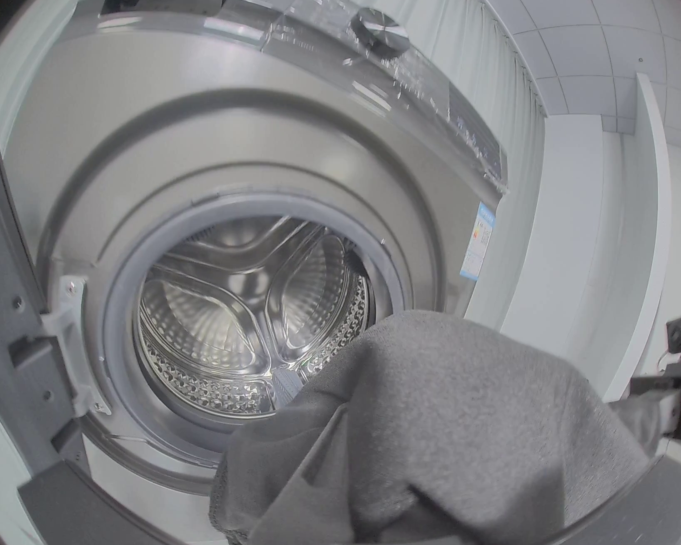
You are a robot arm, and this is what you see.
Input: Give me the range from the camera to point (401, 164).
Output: 7.7in
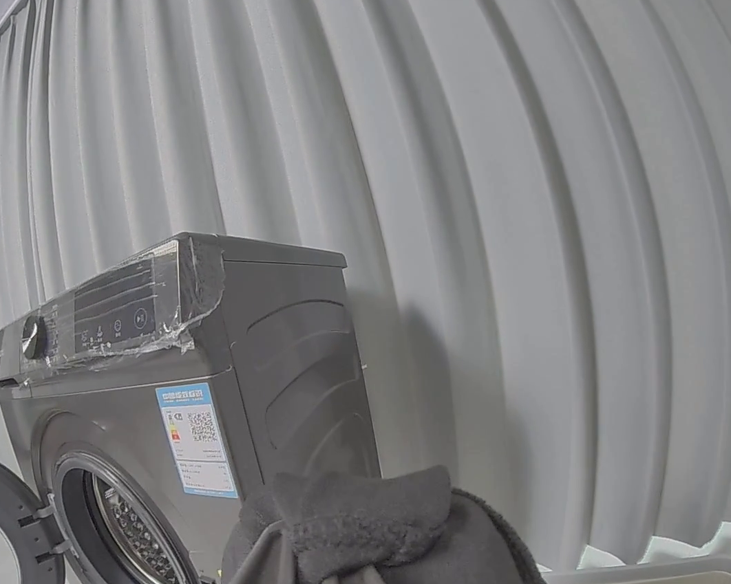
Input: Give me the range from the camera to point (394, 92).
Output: 29.3in
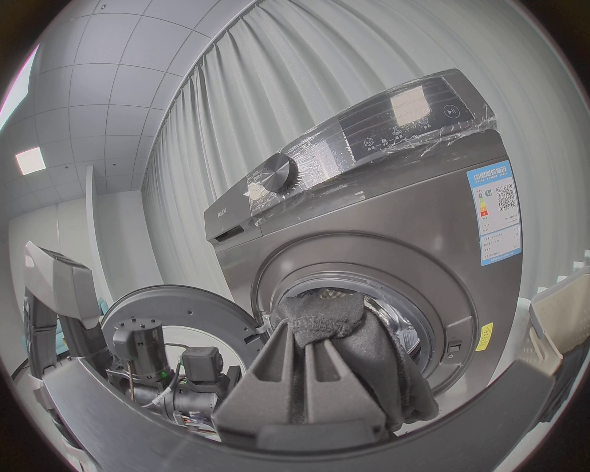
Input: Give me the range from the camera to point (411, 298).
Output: 7.1in
